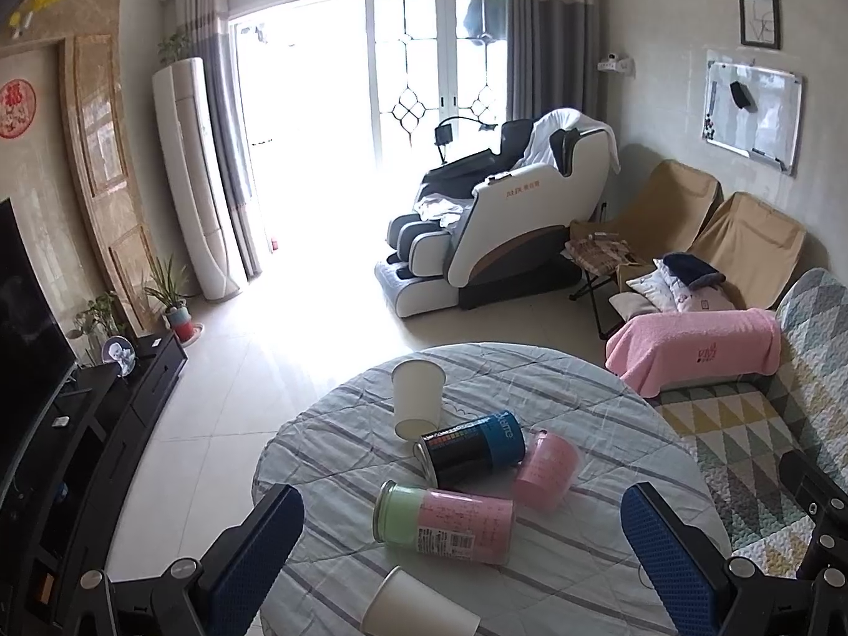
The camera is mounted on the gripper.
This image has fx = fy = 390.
[INFO] the dark can located at (487, 444) measured width (centimetres): 6.0
[INFO] the white paper cup located at (407, 613) vs the pink cup located at (549, 467) closest: white paper cup
[INFO] the dark can located at (487, 444) length (centimetres): 11.6
[INFO] length estimate for the pink cup located at (549, 467) (centimetres): 8.4
[INFO] d(the dark can located at (487, 444), the white paper cup located at (407, 613)) (centimetres): 20.1
